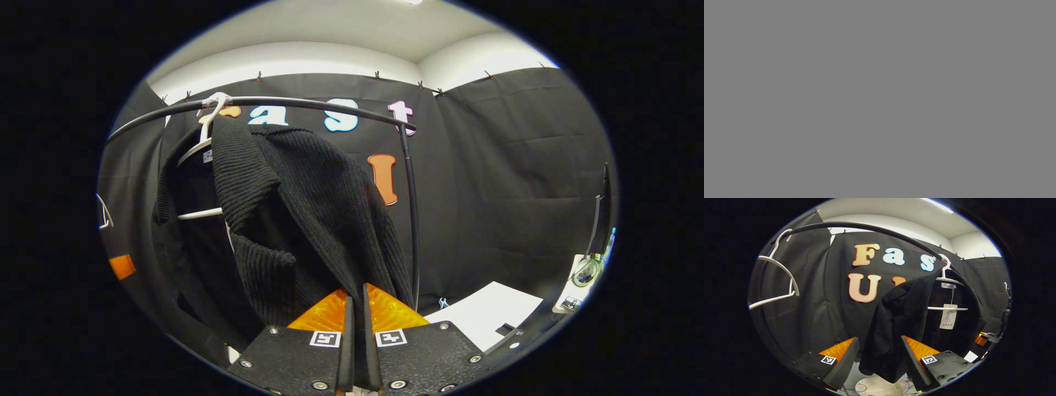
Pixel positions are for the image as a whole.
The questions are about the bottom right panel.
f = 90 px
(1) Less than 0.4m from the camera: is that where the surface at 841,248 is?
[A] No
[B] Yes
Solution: [A] No
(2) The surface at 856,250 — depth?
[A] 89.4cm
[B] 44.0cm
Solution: [A] 89.4cm
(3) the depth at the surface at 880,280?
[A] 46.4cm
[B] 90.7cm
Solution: [B] 90.7cm
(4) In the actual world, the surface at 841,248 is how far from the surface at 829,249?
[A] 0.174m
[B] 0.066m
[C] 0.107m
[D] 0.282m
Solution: [A] 0.174m
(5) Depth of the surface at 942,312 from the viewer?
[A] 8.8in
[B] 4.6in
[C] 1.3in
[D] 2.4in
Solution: [A] 8.8in
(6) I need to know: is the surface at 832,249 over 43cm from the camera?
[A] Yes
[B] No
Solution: [A] Yes
